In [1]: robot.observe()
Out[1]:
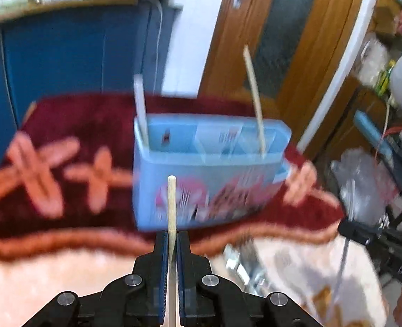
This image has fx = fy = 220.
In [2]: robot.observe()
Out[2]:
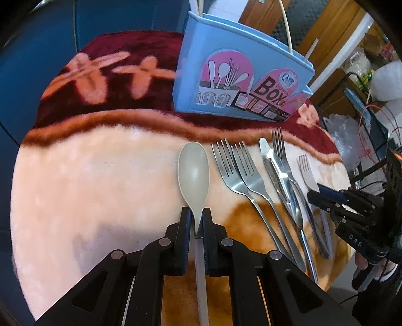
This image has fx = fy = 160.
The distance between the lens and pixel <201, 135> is 16 centimeters.
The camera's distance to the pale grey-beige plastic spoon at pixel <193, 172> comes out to 13 centimeters.
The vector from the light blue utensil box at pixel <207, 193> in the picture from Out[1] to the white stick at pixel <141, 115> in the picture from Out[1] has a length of 10 centimeters.
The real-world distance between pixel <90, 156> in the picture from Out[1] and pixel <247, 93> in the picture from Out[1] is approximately 137 centimeters.
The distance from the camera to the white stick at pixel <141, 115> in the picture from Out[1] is 19 centimeters.
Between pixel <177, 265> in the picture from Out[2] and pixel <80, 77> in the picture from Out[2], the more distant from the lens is pixel <80, 77> in the picture from Out[2].
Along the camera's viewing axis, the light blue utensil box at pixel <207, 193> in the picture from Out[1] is 22 centimeters out.
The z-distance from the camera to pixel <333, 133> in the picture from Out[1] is 65 centimeters.
